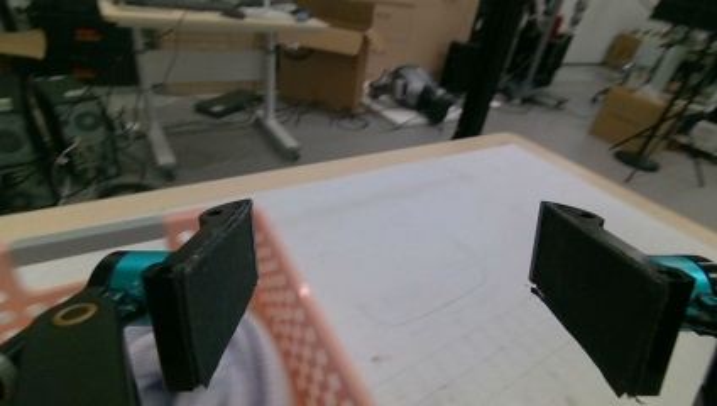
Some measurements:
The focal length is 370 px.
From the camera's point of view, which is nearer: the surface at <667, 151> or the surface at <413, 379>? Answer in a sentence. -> It looks like the surface at <413, 379> is nearer.
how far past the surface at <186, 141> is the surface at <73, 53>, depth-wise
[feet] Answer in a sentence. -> It's 1 ft farther away.
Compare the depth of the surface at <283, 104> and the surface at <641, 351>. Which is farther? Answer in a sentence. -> The surface at <283, 104> is further.
